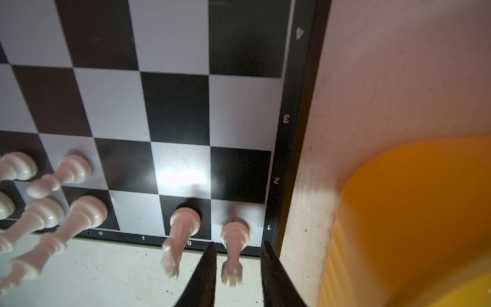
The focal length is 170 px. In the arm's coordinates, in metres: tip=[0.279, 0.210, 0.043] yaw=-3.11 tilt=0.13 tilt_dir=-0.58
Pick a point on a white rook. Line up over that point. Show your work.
White rook: pixel (235, 234)
Going straight down, the gripper lands at: (234, 251)
Offset right in the image ≈ 0.000 m
Offset up in the image ≈ 0.003 m
Image right, in the arm's axes = (cos(yaw), sin(yaw)) = (cos(-3.11), sin(-3.11)) = (-1.000, -0.032)
Image up, in the arm's axes = (-sin(yaw), cos(yaw)) = (0.032, -1.000)
Move = offset right * image right + offset up * image up = 0.000 * (-1.000, -0.032) + 0.003 * (0.032, -1.000) = (0.000, -0.003) m
Goal = tip + move = (0.279, 0.210) + (0.000, -0.003) = (0.279, 0.207) m
Length of the move = sqrt(0.000^2 + (-0.003)^2) = 0.003 m
Lined up before moving (within 0.02 m)? 0.003 < 0.02, so yes
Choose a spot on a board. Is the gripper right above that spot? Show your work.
Board: pixel (175, 106)
Going straight down, the gripper lands at: (234, 251)
Offset right in the image ≈ -0.030 m
Offset up in the image ≈ 0.070 m
Image right, in the arm's axes = (cos(yaw), sin(yaw)) = (cos(-3.11), sin(-3.11)) = (-1.000, -0.032)
Image up, in the arm's axes = (-sin(yaw), cos(yaw)) = (0.032, -1.000)
Move = offset right * image right + offset up * image up = -0.030 * (-1.000, -0.032) + 0.070 * (0.032, -1.000) = (0.032, -0.069) m
Goal = tip + move = (0.279, 0.210) + (0.032, -0.069) = (0.311, 0.141) m
Length of the move = sqrt(0.032^2 + (-0.069)^2) = 0.076 m
Lined up (within 0.02 m)? 0.076 >= 0.02, so no
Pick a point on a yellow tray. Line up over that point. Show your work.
Yellow tray: pixel (412, 199)
Going straight down, the gripper lands at: (234, 251)
Offset right in the image ≈ 0.067 m
Offset up in the image ≈ 0.043 m
Image right, in the arm's axes = (cos(yaw), sin(yaw)) = (cos(-3.11), sin(-3.11)) = (-1.000, -0.032)
Image up, in the arm's axes = (-sin(yaw), cos(yaw)) = (0.032, -1.000)
Move = offset right * image right + offset up * image up = 0.067 * (-1.000, -0.032) + 0.043 * (0.032, -1.000) = (-0.066, -0.045) m
Goal = tip + move = (0.279, 0.210) + (-0.066, -0.045) = (0.213, 0.165) m
Length of the move = sqrt((-0.066)^2 + (-0.045)^2) = 0.080 m
Lined up before moving (within 0.02 m)? 0.080 >= 0.02, so no
